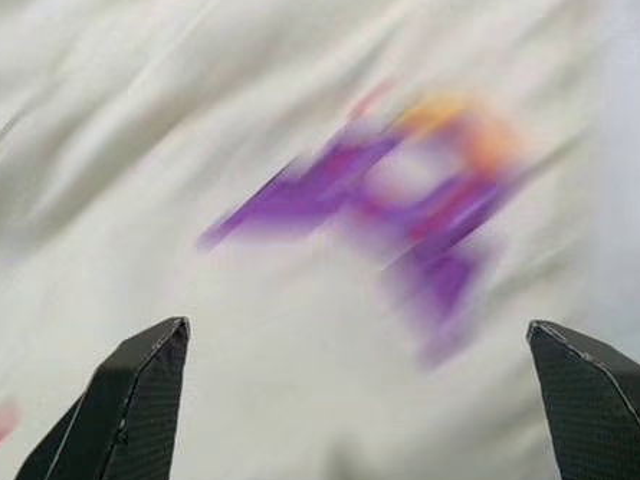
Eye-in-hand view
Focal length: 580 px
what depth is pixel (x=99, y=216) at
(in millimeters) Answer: 262
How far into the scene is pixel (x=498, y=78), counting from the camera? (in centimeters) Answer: 34.9
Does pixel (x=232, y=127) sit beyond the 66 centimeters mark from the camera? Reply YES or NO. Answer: NO.
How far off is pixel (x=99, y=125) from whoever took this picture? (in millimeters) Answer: 282
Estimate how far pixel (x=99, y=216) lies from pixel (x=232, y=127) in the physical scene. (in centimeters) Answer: 8.3
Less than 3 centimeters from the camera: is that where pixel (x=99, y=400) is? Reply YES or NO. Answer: NO.
